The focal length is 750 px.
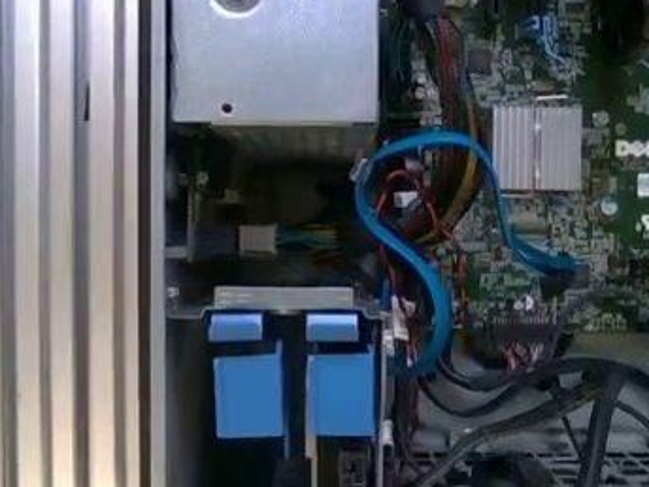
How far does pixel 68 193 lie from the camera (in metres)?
0.391

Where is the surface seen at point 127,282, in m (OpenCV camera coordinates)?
(-0.103, 0.020, 0.391)

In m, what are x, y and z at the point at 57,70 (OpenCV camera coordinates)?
(-0.139, -0.090, 0.391)

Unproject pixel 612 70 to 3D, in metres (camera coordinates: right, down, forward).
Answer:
(0.142, -0.085, 0.369)

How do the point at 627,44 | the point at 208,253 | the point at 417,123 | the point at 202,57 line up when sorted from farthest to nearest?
the point at 417,123 → the point at 627,44 → the point at 208,253 → the point at 202,57

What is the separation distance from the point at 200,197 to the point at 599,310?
22.0 cm

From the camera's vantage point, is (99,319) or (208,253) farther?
(99,319)

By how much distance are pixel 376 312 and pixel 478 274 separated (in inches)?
5.63

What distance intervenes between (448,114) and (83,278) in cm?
20.9

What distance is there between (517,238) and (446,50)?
0.106 meters

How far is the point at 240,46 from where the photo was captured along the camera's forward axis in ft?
0.739

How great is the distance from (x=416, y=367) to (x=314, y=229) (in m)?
0.072

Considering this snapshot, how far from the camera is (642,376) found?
38.2 cm

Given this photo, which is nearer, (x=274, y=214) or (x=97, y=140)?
(x=274, y=214)

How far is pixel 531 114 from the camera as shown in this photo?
362mm

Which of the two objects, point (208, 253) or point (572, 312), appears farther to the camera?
point (572, 312)

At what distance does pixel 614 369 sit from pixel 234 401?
0.745 feet

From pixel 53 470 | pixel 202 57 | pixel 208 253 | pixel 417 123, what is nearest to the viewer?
pixel 202 57

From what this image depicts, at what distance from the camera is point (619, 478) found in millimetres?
336

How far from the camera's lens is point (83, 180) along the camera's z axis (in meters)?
0.392

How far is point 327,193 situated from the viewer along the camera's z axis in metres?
0.360

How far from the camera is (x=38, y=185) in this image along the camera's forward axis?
1.282 ft

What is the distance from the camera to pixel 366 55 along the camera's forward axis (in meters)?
0.226
